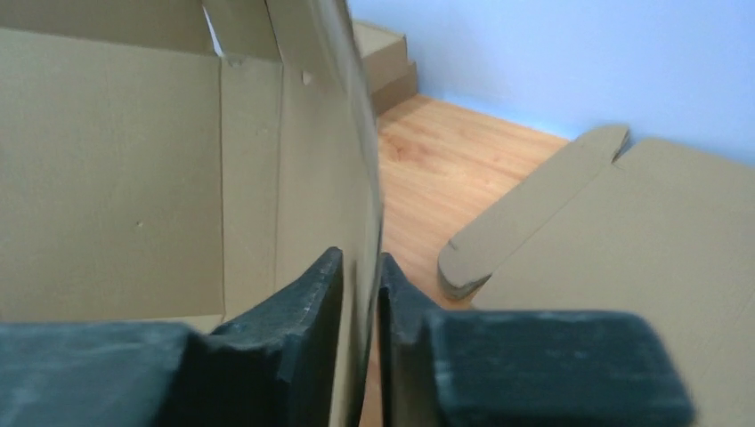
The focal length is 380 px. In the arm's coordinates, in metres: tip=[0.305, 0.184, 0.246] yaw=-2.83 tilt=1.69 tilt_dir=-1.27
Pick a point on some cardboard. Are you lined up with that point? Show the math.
Cardboard: at (620, 233)
Where the gripper would land if lowered straight down: below the picture
Gap right in the picture ~ 0.252 m
Gap up in the picture ~ 0.193 m
Picture right, in the arm's axes = (cos(yaw), sin(yaw)) = (cos(-2.83), sin(-2.83)) = (-0.952, -0.307)
Picture up, in the arm's axes = (-sin(yaw), cos(yaw)) = (0.307, -0.952)
Move = gap right * picture right + gap up * picture up = 0.252 * (-0.952, -0.307) + 0.193 * (0.307, -0.952) = (-0.181, -0.261) m
Goal = tip + move = (0.305, 0.184) + (-0.181, -0.261) = (0.124, -0.077) m
Length of the move = sqrt((-0.181)**2 + (-0.261)**2) = 0.318 m
Lined up (within 0.02 m)? 0.318 >= 0.02, so no
